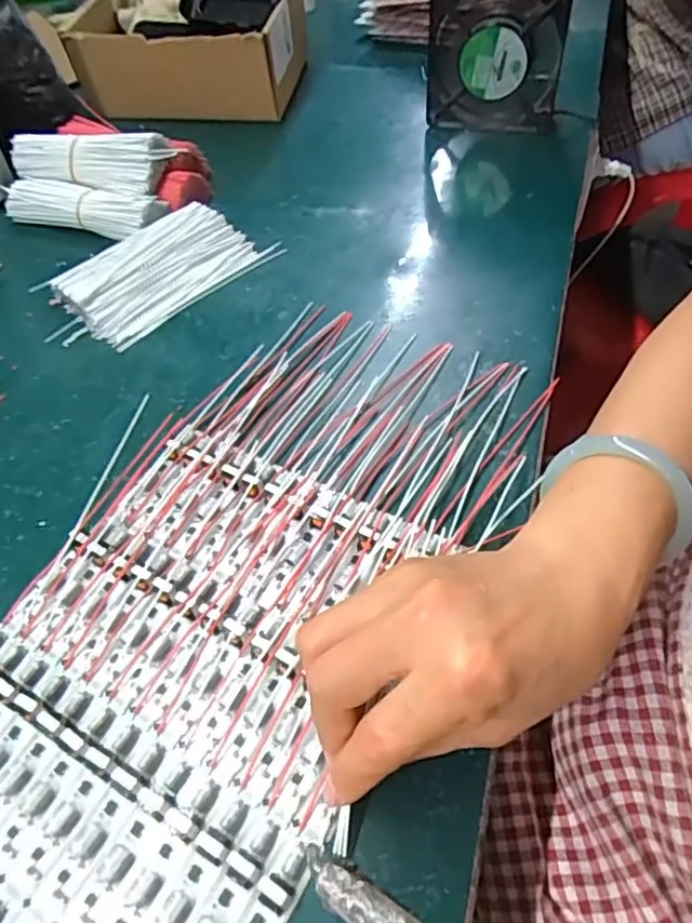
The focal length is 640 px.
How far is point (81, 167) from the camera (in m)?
0.533
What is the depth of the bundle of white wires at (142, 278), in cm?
49.8
